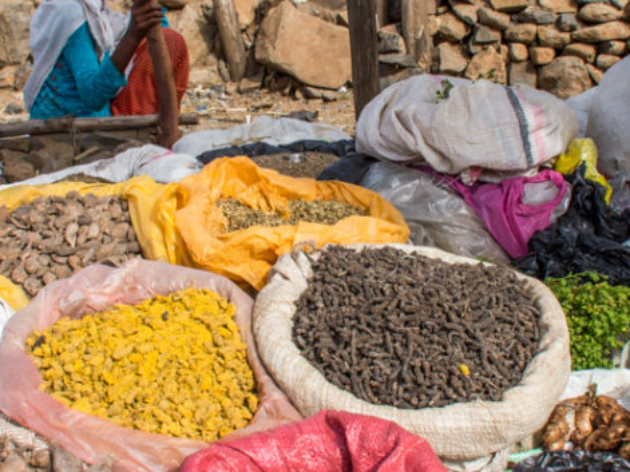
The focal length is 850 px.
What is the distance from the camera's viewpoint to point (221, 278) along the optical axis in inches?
104

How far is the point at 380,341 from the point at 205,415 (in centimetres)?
50

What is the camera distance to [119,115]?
13.6ft

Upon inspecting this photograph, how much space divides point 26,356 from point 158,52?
1.76 meters

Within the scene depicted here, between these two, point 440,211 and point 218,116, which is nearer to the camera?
point 440,211

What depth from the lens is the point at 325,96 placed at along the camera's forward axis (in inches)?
249

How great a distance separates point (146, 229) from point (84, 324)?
52 centimetres

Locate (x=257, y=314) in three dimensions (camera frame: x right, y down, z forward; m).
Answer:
(-0.16, 0.22, 2.44)

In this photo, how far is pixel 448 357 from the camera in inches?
88.4

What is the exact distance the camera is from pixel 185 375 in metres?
2.26

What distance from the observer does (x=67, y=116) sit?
13.2 feet

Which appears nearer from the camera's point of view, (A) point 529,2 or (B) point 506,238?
(B) point 506,238

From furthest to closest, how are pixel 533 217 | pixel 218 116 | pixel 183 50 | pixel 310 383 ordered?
pixel 218 116 > pixel 183 50 > pixel 533 217 > pixel 310 383

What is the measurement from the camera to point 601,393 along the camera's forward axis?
7.97ft

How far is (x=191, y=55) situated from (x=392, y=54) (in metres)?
1.64

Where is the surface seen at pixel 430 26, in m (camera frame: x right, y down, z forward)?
(0.85, -1.56, 6.23)

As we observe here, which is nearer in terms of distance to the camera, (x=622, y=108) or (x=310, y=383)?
(x=310, y=383)

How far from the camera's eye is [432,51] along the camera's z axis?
6.24 m

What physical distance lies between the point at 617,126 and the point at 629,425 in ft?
4.14

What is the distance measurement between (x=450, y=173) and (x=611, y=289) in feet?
2.41

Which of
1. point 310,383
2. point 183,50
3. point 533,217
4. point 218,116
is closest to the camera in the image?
point 310,383

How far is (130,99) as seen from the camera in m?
4.17

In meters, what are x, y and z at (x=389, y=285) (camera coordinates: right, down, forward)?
(0.22, 0.14, 2.49)
